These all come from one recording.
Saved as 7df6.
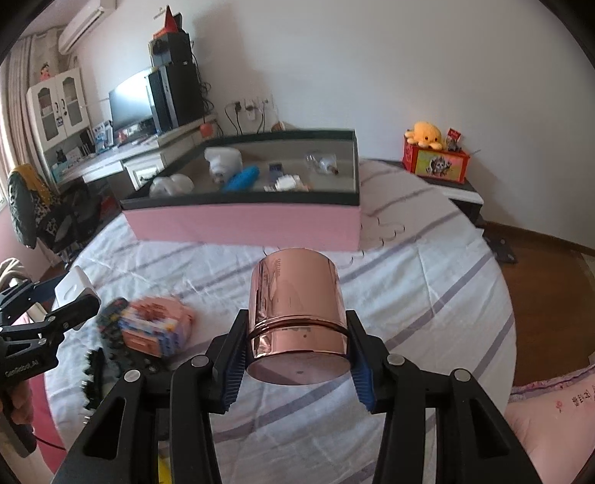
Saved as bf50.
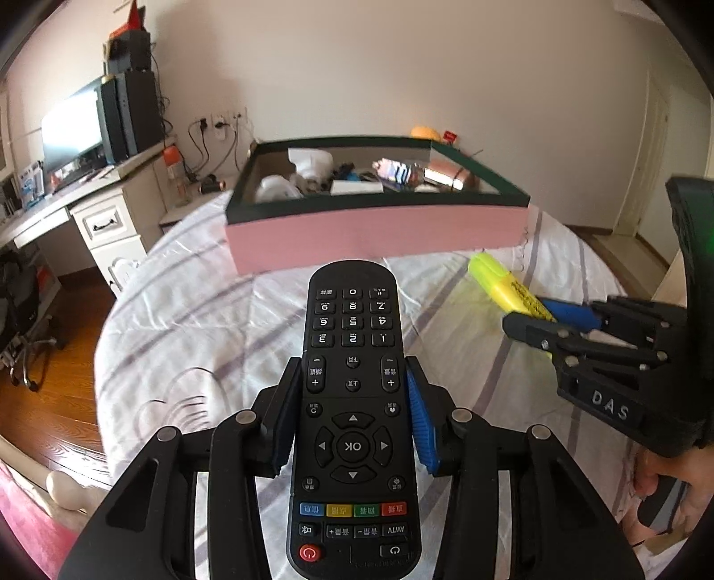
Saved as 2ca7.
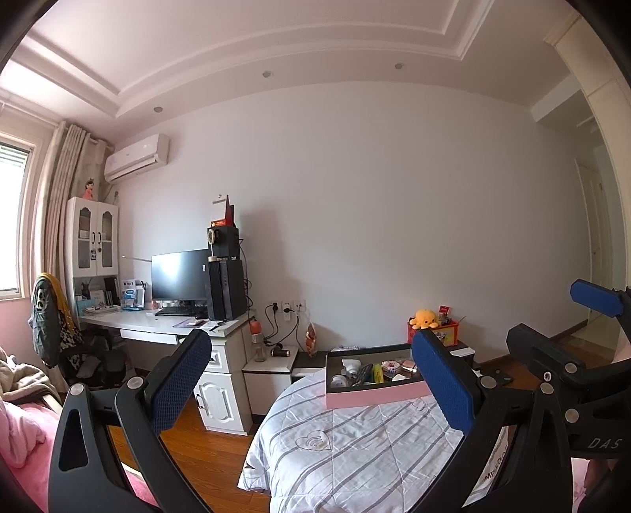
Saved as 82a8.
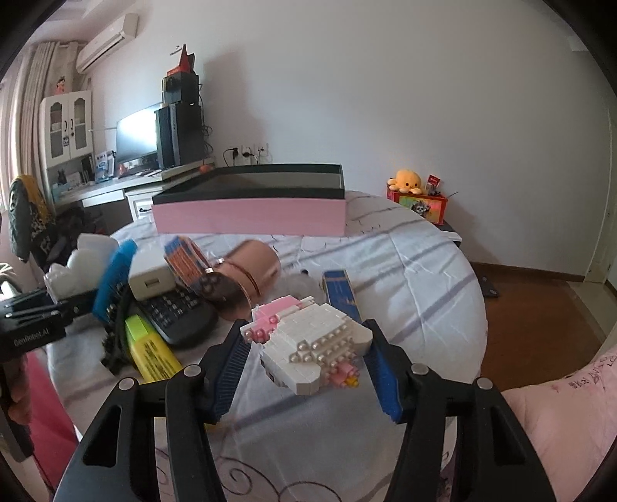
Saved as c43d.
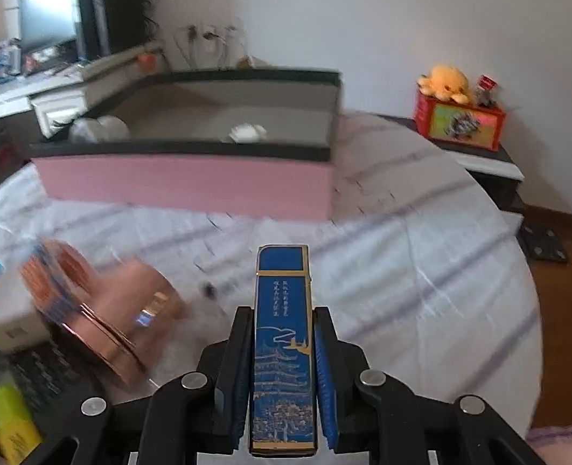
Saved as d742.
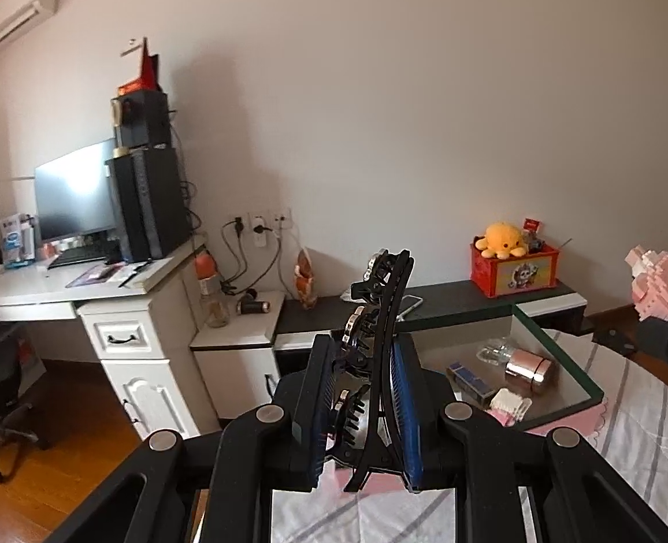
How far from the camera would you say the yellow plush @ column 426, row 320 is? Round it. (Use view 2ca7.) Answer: 138 cm
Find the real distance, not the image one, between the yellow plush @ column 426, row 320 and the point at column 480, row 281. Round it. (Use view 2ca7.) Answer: 63 cm
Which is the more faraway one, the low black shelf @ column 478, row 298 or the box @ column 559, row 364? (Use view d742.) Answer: the low black shelf
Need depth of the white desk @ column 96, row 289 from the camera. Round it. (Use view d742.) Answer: 89 cm
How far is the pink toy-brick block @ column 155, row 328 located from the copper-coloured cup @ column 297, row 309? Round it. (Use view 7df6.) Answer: 10 cm
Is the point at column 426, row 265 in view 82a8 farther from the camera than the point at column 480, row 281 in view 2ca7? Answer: no
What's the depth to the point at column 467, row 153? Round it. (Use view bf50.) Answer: 128 cm
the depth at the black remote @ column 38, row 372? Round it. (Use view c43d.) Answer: 12 cm
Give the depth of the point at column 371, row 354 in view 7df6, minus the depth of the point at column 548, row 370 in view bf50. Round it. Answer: -6 cm
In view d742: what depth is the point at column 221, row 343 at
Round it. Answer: 112 cm
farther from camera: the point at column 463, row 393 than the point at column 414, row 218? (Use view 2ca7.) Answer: no
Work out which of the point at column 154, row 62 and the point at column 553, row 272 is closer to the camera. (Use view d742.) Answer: the point at column 154, row 62
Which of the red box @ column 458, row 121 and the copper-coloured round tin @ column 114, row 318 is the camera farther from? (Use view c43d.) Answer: the red box
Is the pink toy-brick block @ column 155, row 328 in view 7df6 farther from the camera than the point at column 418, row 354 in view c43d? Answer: no
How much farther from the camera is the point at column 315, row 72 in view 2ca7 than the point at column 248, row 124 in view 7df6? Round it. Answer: 30 cm
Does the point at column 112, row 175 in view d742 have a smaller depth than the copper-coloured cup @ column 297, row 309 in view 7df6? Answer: no
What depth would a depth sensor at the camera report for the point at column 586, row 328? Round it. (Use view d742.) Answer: 112 cm
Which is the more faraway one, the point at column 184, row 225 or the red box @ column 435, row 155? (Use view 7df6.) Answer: the red box @ column 435, row 155
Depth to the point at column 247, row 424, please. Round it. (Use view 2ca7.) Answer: 121 cm
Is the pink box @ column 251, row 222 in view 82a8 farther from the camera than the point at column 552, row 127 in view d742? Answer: no
